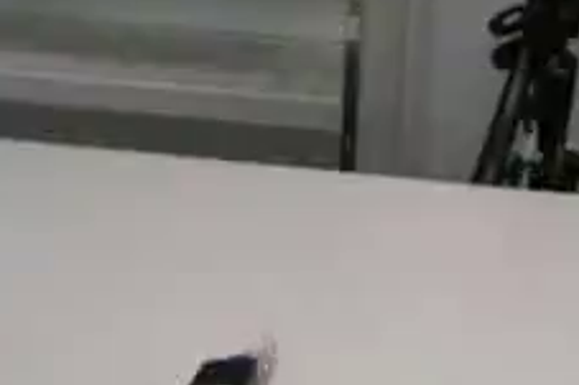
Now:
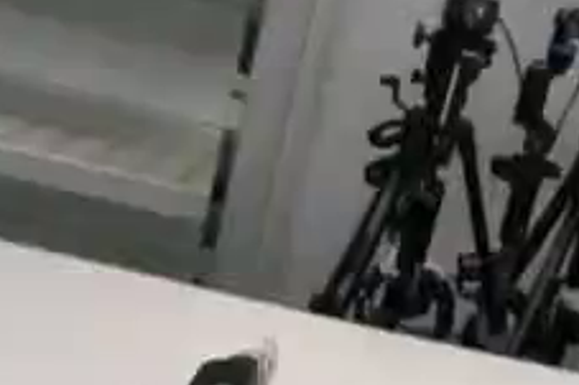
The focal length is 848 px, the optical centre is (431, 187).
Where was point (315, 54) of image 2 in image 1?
out of view
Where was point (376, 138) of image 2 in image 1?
[498, 27]
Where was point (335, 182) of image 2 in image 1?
[462, 77]
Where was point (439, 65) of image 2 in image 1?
out of view
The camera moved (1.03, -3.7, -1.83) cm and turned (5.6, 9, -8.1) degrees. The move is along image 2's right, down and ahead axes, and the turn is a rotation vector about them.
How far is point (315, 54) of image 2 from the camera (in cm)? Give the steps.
In image 1: out of view, so can't triangulate
Estimated depth: about 151.6 cm
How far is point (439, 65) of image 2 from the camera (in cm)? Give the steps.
In image 1: out of view, so can't triangulate
Estimated depth: about 115.5 cm
